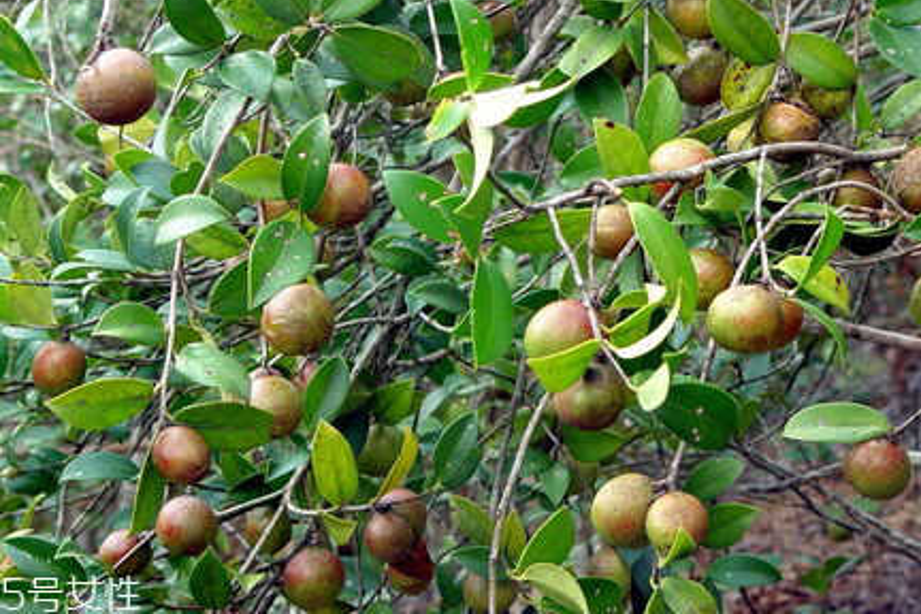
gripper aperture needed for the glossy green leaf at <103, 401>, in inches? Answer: Around 0.8 in
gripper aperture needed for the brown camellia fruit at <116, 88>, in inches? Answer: Around 1.4 in
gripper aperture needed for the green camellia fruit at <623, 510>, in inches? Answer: Around 1.3 in
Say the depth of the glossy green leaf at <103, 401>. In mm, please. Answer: Around 694 mm
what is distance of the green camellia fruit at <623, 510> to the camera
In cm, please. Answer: Around 68.6 cm
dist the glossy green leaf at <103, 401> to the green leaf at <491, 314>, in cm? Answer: Around 19.0 cm
